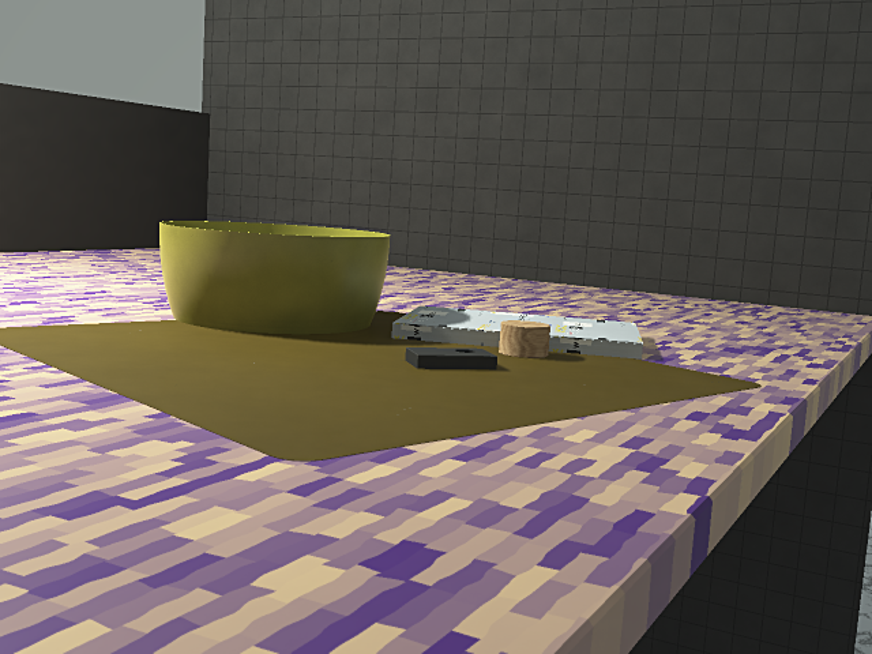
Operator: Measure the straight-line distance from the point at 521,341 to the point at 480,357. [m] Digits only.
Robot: 0.076
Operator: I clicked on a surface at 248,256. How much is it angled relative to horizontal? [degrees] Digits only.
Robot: 87
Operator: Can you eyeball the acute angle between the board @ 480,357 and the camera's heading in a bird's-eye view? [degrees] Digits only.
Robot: 73
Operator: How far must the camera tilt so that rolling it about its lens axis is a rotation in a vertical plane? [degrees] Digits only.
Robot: 8
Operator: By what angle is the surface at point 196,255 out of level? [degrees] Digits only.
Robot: 86
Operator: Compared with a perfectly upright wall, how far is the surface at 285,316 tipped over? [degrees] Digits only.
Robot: 16
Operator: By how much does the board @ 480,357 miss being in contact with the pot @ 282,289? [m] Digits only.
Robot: 0.126
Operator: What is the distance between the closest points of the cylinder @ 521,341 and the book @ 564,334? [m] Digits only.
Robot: 0.006
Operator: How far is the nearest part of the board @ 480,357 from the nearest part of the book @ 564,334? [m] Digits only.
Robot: 0.081
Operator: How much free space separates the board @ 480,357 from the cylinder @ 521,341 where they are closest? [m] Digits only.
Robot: 0.042
